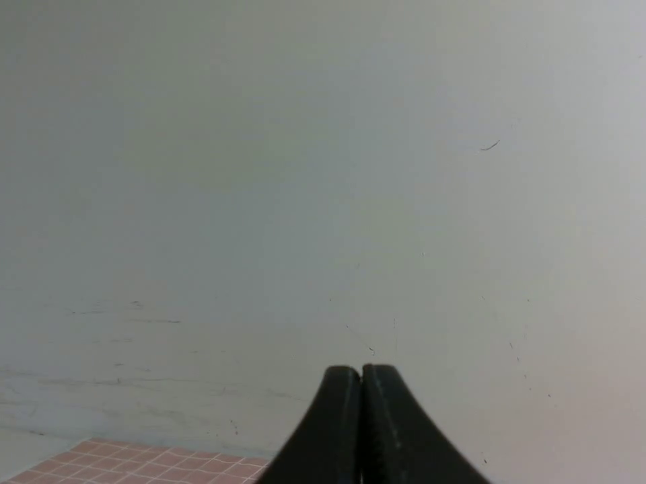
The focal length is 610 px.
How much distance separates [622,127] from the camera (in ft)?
2.005

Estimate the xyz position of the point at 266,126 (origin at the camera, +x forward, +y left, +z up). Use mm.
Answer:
(702, 64, 132)

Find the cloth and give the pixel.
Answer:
[132,464]

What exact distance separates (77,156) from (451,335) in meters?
0.503

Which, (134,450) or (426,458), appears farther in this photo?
(134,450)

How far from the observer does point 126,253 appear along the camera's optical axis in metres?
0.772

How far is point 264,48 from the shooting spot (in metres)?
0.691

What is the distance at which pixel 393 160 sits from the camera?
2.203 ft

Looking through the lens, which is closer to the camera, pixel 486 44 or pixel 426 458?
pixel 426 458

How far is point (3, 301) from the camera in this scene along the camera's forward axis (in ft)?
2.730

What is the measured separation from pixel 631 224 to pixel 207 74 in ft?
1.611

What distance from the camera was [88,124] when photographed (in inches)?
29.97

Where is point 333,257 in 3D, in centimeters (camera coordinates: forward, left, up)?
(70.5, -1.2, -1.8)

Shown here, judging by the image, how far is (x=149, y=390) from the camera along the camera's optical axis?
793 mm

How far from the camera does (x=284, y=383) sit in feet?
2.444

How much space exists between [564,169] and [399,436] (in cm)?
60.3

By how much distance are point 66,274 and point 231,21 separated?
1.255 feet
